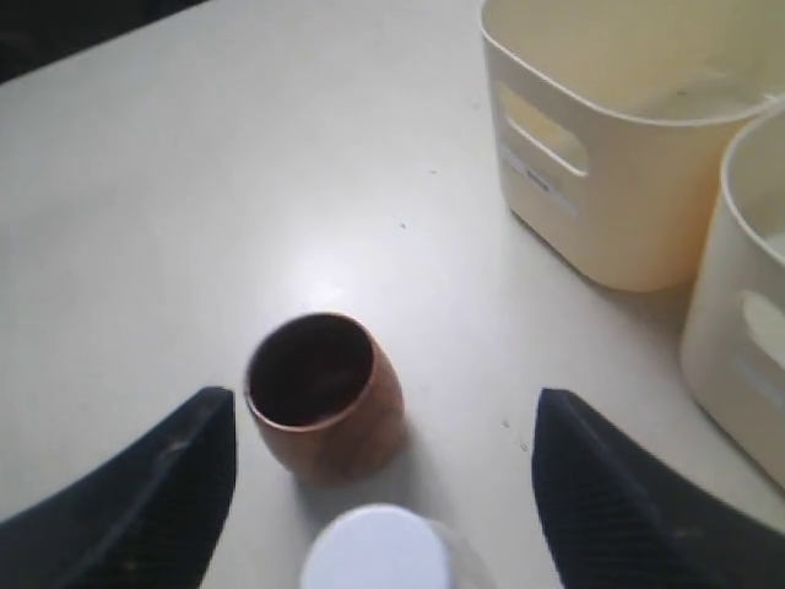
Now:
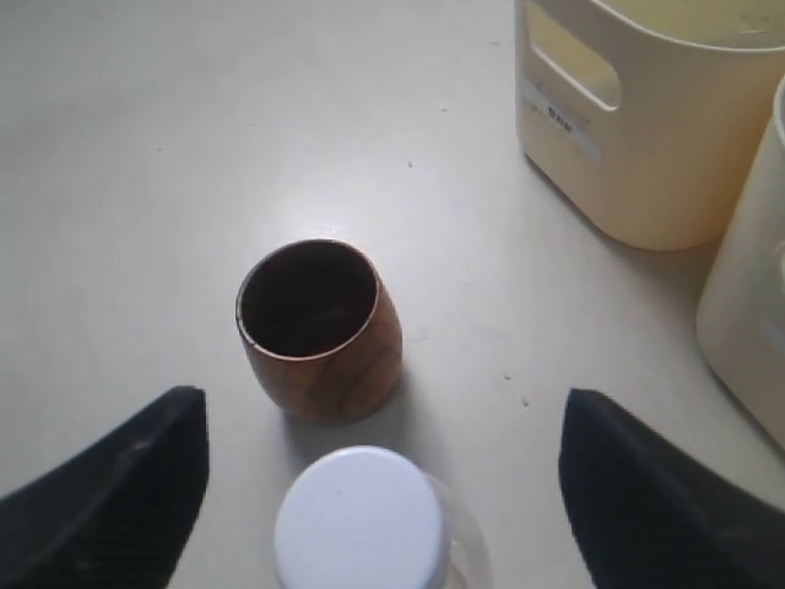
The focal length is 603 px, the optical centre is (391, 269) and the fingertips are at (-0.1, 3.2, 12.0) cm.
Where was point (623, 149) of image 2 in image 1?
[596, 207]
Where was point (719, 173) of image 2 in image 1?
[686, 225]
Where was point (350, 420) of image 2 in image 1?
[356, 479]
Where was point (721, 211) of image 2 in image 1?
[690, 256]
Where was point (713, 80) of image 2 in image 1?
[666, 150]
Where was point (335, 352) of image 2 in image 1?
[339, 420]
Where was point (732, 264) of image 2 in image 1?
[705, 309]
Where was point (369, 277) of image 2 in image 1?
[366, 346]
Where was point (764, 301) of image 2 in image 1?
[735, 342]
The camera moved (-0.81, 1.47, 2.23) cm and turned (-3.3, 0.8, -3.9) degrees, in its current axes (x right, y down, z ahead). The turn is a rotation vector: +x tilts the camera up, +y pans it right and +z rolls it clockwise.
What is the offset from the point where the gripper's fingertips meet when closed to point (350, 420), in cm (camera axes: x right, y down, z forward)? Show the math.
Match in image 1: (356, 479)
Lens distortion: small
Without the rotation = (356, 479) rotated by (3.3, -0.8, 3.9) degrees = (335, 438)
Parallax in y = 438 − 420 = 18 px
Pixels from centre = 438 − 269 = 169 px
Depth = (focal length × move down − pixels from centre × move ahead) / parallax = (603 × 1.47 − 169 × 2.23) / 18 = (886.41 − 376.87) / 18 = 509.54 / 18 = 28.3 cm
Right of the camera = (x − centre x) × depth / focal length = (350 − 391) × 28.3 / 603 = -1.9 cm
Down from the camera = (y − centre y) × depth / focal length = (420 − 269) × 28.3 / 603 = 7.1 cm
Offset = (right, down, depth) − fingertips = (-1.9, 7.1, 28.3) − (-0.1, 3.2, 12.0) = (-1.8, 3.9, 16.3) cm
Would the fingertips close on that exact spot? no
